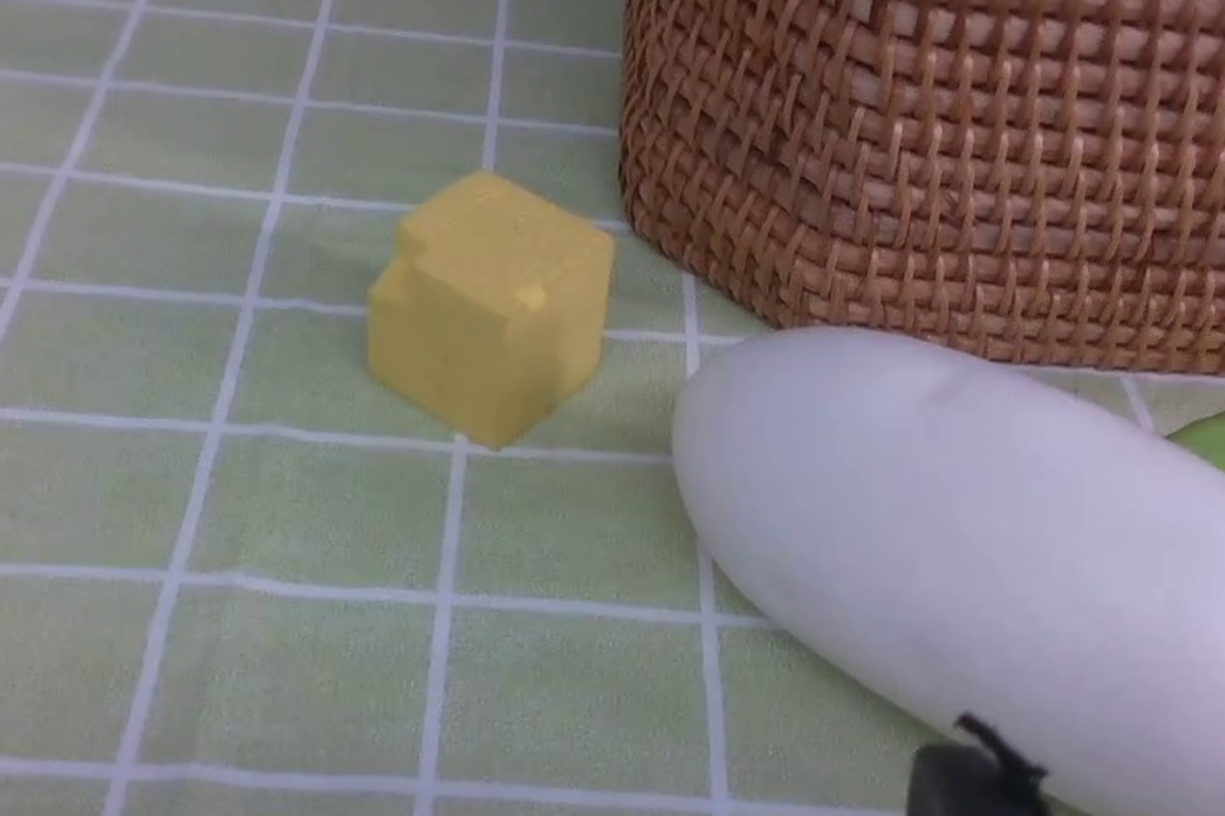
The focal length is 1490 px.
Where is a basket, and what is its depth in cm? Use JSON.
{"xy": [1088, 113], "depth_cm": 27.6}
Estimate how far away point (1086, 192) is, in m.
0.287
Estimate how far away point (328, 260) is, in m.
0.326
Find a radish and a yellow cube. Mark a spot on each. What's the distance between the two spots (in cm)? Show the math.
Radish: at (992, 548), depth ≈ 21.5 cm
Yellow cube: at (492, 287), depth ≈ 26.8 cm
Gap in the image plane ≈ 8.7 cm
Depth gap = 26.8 − 21.5 = 5.3 cm
Distance = √(gap in the image plane² + depth gap²) = √(8.7² + 5.3²) = 10.2 cm
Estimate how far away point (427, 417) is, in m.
0.293
